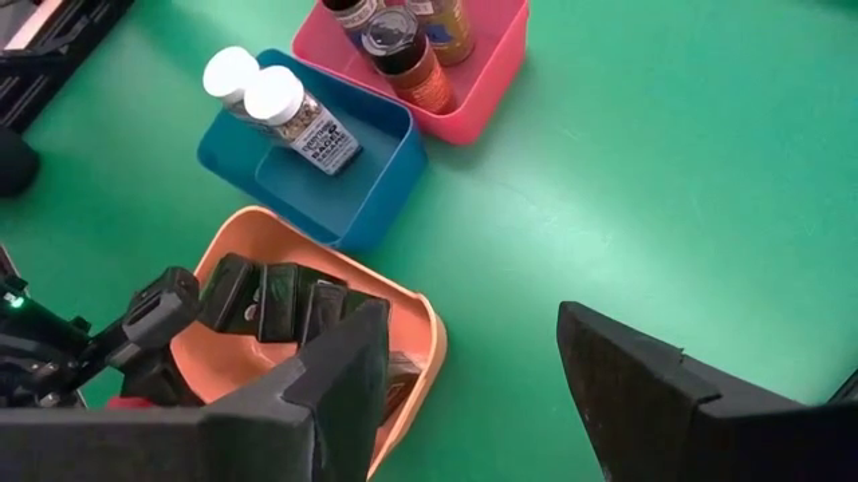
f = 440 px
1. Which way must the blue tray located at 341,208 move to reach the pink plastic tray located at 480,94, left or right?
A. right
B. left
A. right
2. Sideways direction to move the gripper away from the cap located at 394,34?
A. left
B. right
B. right
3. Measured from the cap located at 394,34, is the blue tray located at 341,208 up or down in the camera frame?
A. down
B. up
A. down
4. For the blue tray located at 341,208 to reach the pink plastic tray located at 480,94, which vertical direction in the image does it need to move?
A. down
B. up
B. up
